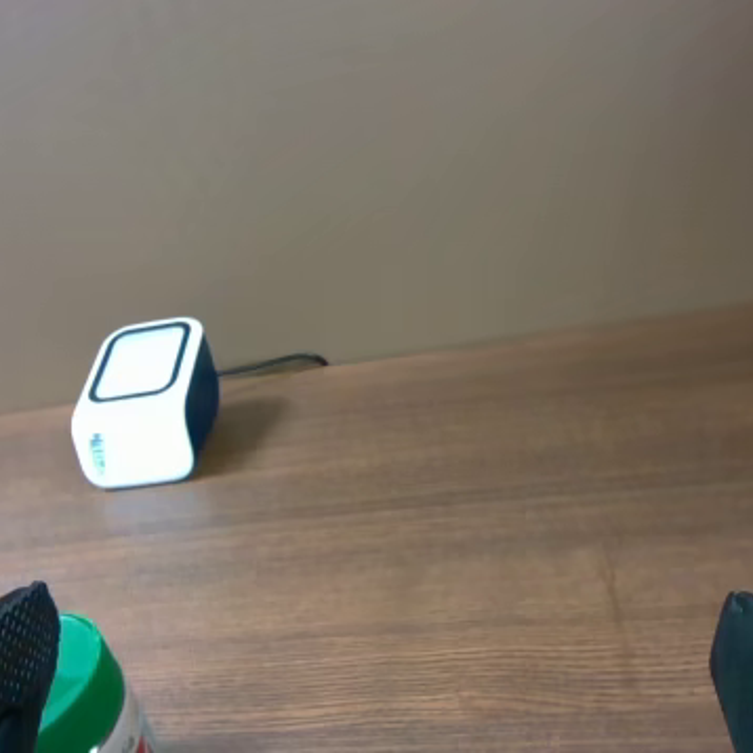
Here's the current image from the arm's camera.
### remaining TCP advance to the scanner at (x=146, y=402) (millimeters)?
363

### For the fingers to point straight at the jar at (x=80, y=690), how much horizontal and vertical travel is needed (millimeters)?
102 left and 119 down

### Robot self-check: advance 40 mm in gripper direction; still short of the jar at (x=80, y=690)?
yes

### Where does the scanner at (x=146, y=402) sit laterally compared with the fingertips (millimeters)?
174 left

